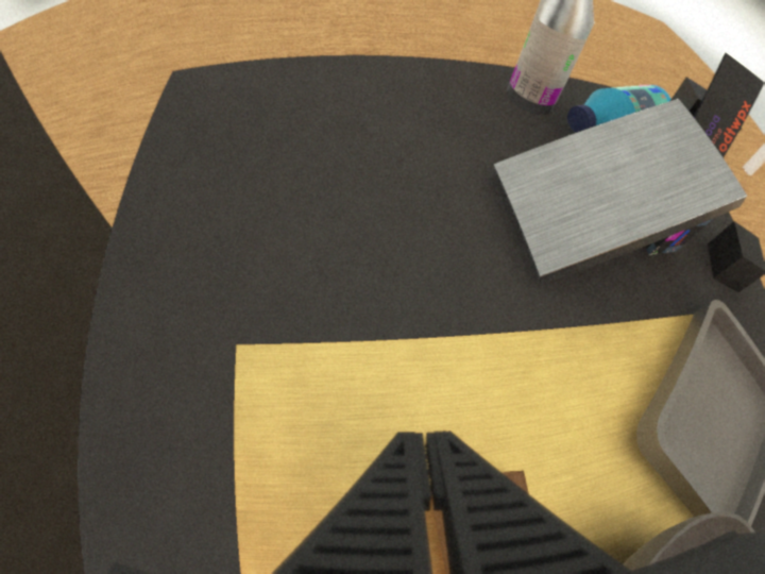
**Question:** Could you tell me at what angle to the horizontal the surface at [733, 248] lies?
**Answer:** 90 deg

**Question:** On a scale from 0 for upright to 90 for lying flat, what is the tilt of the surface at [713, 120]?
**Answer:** 16 deg

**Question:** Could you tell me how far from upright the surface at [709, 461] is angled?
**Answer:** 90 deg

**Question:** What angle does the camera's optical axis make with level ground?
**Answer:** 63 deg

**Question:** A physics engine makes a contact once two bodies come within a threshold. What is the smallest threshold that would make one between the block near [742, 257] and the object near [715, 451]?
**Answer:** 5 cm

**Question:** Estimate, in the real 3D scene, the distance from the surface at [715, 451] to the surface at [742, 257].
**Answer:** 19 cm

